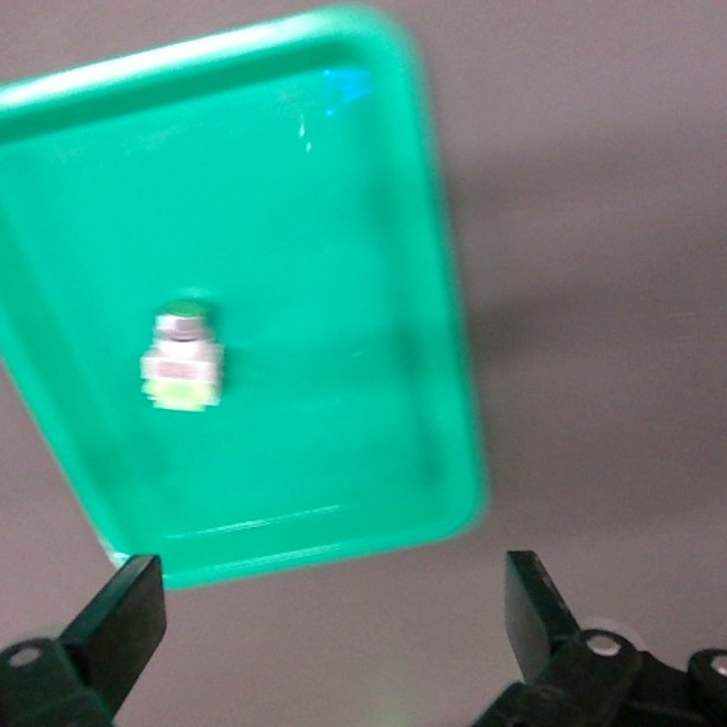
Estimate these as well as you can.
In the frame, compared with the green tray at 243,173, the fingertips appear lower.
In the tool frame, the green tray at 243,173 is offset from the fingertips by 2.5 inches to the left, 6.2 inches up and 7.0 inches forward.
